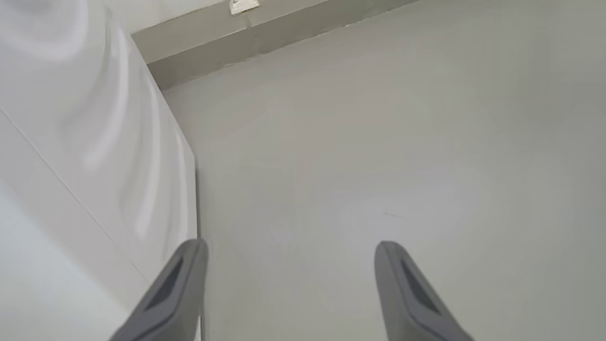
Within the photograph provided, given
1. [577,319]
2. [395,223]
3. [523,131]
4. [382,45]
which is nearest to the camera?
[577,319]

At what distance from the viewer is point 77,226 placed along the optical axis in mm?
325

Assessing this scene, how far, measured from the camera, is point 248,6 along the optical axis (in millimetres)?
1106

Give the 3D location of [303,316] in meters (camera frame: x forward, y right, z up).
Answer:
(0.510, 0.000, -0.180)

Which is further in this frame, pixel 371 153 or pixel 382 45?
pixel 382 45

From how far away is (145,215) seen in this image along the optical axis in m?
0.465

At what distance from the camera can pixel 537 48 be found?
2.638ft

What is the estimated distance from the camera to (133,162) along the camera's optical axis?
0.488 meters

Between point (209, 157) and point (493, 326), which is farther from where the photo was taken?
point (209, 157)

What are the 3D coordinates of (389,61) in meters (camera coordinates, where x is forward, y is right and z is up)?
(0.903, 0.171, 0.219)

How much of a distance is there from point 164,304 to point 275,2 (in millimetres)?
1132

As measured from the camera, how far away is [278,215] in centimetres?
65.1

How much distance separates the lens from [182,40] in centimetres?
109.0

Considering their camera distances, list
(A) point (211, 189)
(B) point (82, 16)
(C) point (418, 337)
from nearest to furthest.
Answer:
1. (C) point (418, 337)
2. (B) point (82, 16)
3. (A) point (211, 189)

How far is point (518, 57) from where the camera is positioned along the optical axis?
799 millimetres

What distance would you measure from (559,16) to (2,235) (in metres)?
0.971

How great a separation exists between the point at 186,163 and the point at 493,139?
0.489m

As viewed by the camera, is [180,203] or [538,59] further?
[538,59]

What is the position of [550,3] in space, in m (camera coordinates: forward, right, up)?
(0.907, 0.490, 0.330)

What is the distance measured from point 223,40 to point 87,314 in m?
0.822

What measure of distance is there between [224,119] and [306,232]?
38.6 centimetres

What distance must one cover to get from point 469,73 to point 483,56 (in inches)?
2.30

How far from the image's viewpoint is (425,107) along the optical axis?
75.9cm
